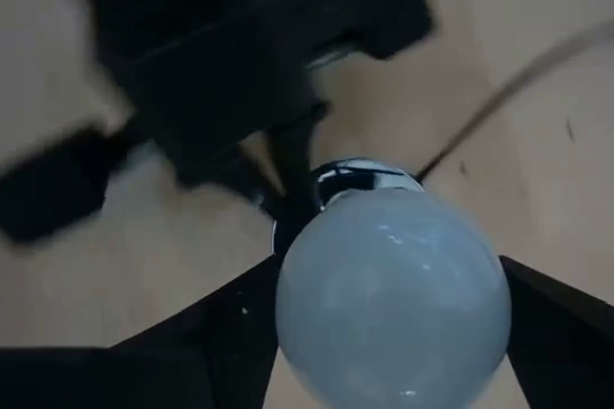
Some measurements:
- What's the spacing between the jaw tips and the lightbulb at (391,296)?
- 25 mm, roughly.
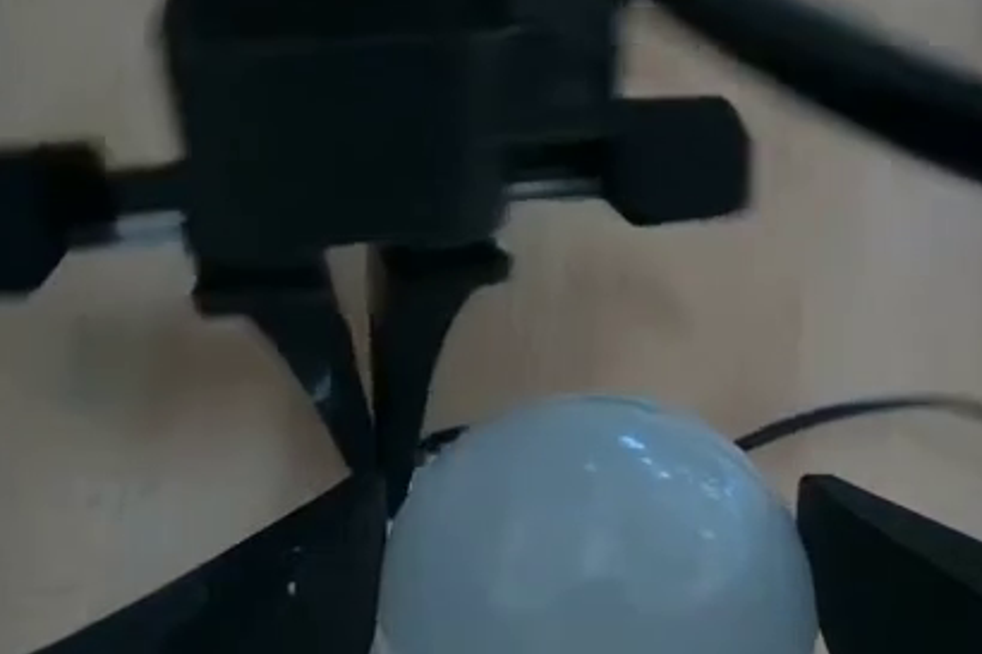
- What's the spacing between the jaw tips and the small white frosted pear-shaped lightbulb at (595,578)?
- 18 mm, roughly.
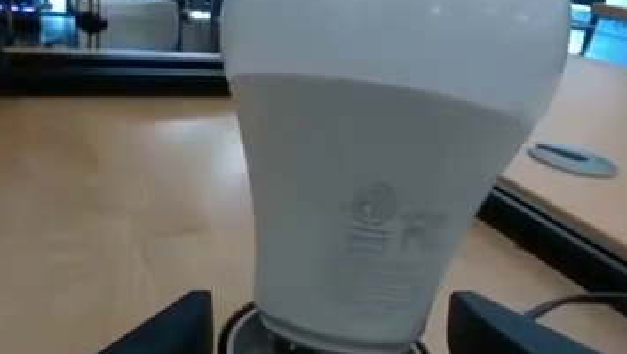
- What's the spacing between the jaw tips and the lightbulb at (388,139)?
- 42 mm, roughly.
